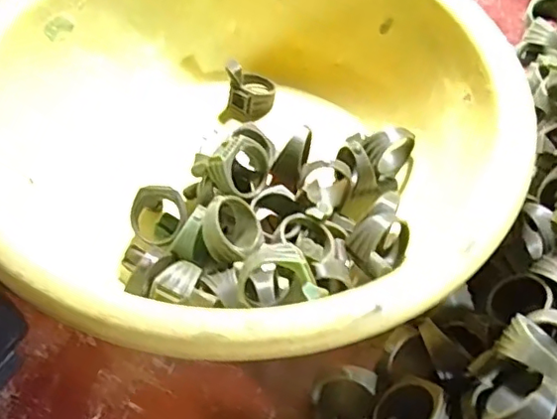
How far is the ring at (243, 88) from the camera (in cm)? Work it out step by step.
Opposite edges: (235, 61), (235, 120)
Actual size: about 3.2 cm
Apparent size = 120 - 61 = 59 px
Focal length: about 580 px
Distance from the camera = focal length * actual size / apparent size = 580 * 3.2 / 59 = 31.5 cm
